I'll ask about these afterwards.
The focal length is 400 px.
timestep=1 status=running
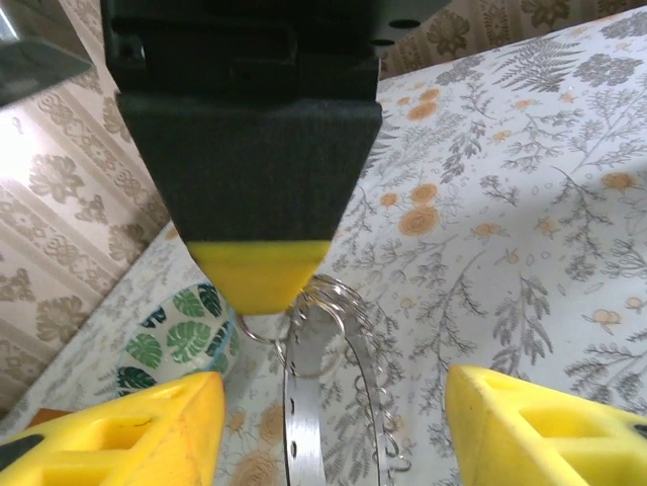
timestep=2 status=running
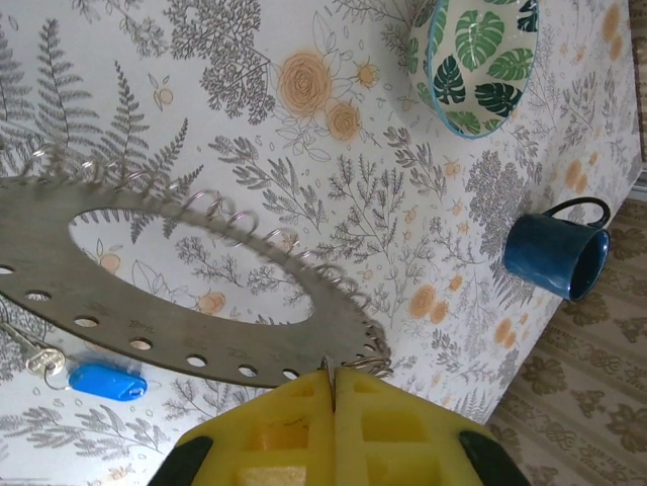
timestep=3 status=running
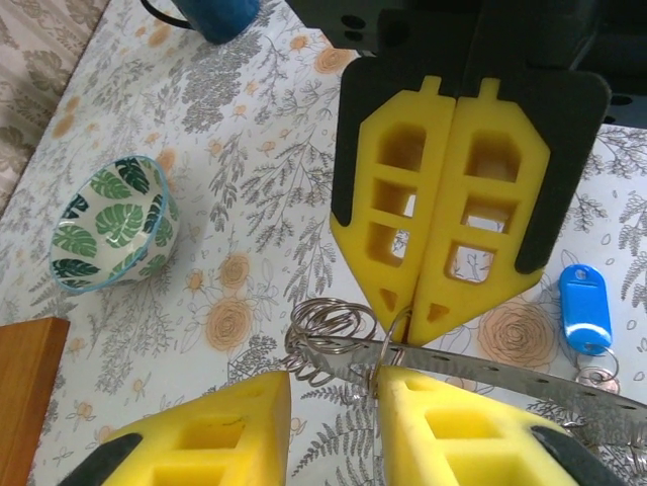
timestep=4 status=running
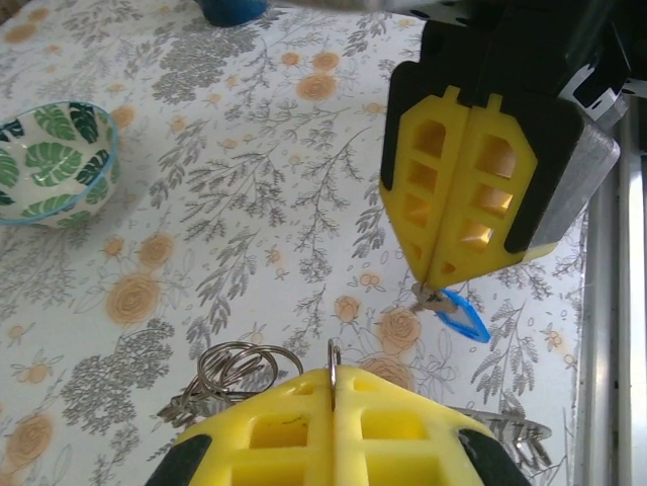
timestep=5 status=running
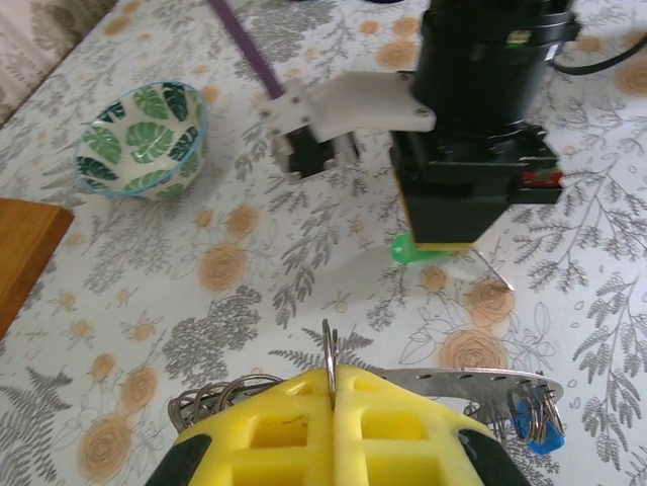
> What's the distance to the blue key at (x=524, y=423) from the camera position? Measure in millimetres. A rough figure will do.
157 mm
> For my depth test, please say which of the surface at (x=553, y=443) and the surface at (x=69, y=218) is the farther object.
the surface at (x=69, y=218)
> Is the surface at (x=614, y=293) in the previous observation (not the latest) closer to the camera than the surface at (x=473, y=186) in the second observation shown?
yes
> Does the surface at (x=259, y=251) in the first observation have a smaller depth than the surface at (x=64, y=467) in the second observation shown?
yes
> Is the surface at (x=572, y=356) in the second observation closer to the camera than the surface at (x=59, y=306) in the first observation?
no
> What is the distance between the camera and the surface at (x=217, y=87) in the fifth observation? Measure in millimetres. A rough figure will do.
421 mm
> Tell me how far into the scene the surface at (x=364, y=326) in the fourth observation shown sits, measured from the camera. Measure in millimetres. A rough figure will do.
271 mm
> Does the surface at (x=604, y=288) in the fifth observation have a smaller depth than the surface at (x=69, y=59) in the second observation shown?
no
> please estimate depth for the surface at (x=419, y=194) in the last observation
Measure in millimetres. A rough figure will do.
199 mm
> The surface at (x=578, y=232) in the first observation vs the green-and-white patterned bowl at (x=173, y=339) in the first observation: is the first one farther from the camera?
no
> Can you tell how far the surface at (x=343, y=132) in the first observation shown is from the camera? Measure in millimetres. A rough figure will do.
90 mm
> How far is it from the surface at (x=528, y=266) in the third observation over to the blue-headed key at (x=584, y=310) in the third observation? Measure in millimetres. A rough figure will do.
152 mm
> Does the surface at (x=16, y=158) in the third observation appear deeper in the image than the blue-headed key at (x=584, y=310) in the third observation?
yes
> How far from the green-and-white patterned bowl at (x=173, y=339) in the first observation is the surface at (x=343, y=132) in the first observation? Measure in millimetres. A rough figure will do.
354 mm
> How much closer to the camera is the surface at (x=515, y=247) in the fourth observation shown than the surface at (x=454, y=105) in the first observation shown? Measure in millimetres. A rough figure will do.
401 mm
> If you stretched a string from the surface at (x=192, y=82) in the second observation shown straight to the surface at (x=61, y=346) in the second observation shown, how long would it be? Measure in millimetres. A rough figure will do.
170 mm
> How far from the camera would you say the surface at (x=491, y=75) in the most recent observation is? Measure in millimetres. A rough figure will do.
160 mm
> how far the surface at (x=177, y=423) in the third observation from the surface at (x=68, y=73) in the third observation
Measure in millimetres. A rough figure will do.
722 mm
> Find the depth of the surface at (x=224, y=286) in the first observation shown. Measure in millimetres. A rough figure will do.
105 mm
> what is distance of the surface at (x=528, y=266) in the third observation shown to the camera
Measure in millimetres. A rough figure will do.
82 mm
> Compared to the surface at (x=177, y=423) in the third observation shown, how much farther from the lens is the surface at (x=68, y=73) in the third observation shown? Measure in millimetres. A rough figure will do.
539 mm
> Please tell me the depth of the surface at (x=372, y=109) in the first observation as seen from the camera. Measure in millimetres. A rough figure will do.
91 mm
